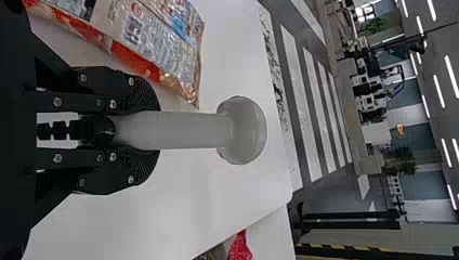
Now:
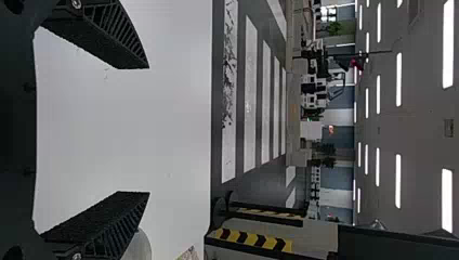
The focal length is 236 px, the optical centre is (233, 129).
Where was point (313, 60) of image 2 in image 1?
[360, 59]
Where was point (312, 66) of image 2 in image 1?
[360, 66]
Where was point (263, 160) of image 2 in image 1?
[330, 169]
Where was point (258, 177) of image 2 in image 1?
[328, 187]
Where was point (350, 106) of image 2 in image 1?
[417, 101]
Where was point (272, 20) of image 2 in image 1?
[307, 26]
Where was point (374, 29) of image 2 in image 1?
[424, 10]
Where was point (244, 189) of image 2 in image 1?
[315, 200]
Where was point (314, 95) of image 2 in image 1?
[370, 96]
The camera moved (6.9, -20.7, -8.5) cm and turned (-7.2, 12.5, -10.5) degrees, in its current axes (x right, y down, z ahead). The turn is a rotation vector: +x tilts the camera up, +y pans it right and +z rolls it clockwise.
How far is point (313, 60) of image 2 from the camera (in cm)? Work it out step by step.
In image 1: (360, 59)
Lens distortion: small
With the camera's turn undone = (360, 59) rotated by (7.2, -12.5, 10.5) degrees = (316, 53)
Shift in y = 53 - 60 = -7 px, too small to triangulate
Estimated depth ≈ 872.3 cm
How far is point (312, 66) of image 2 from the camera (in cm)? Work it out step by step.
In image 1: (360, 66)
Lens distortion: small
With the camera's turn undone = (360, 66) rotated by (7.2, -12.5, 10.5) degrees = (314, 59)
Shift in y = 59 - 66 = -7 px, too small to triangulate
Estimated depth ≈ 881.6 cm
